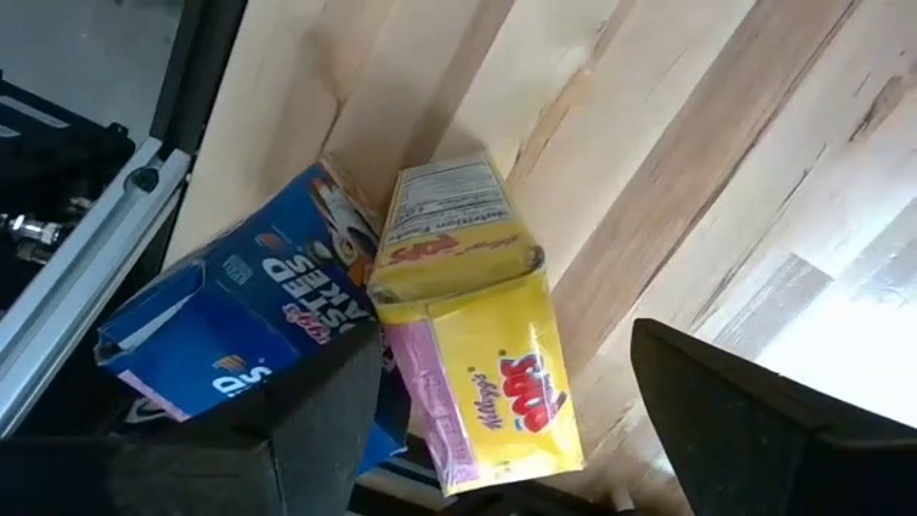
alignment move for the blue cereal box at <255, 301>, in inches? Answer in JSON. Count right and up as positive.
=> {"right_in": -2.4, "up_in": 0.3}
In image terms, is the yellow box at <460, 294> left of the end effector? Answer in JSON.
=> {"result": true}
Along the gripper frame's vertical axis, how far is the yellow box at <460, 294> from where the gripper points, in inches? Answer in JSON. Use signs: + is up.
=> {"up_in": 0.5}
